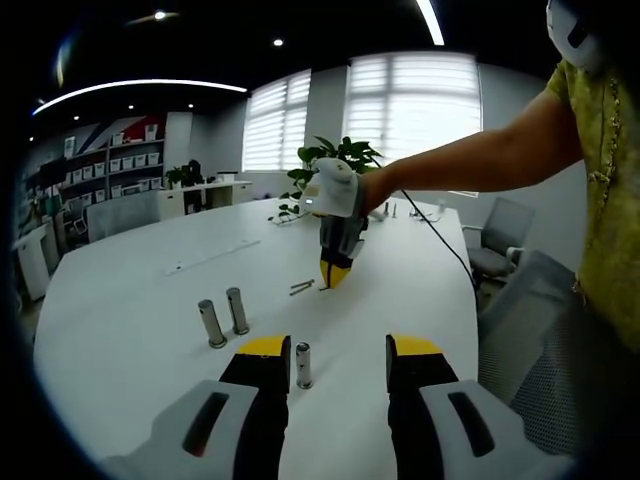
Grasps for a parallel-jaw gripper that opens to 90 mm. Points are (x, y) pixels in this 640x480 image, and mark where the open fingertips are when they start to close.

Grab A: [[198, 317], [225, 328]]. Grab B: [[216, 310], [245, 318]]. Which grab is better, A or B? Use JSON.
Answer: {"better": "A", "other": "slips"}

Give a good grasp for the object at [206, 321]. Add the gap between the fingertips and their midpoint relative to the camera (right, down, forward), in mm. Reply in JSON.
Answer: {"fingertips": [[196, 327], [225, 319]], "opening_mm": 42, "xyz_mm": [-152, 98, 214]}

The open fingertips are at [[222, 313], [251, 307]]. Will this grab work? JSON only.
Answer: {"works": true}

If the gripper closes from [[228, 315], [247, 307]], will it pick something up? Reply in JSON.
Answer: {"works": true}

